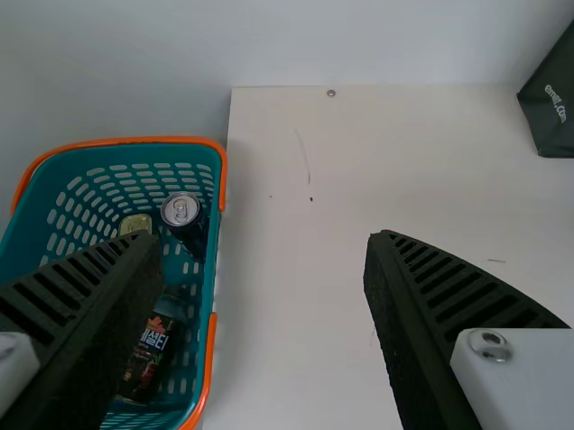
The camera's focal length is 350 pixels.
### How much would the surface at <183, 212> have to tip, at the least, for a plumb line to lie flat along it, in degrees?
approx. 86 deg

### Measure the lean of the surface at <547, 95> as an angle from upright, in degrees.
approx. 0 deg

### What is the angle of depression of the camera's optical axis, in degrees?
approx. 64 deg

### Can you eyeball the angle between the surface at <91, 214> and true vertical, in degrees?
approx. 8 deg

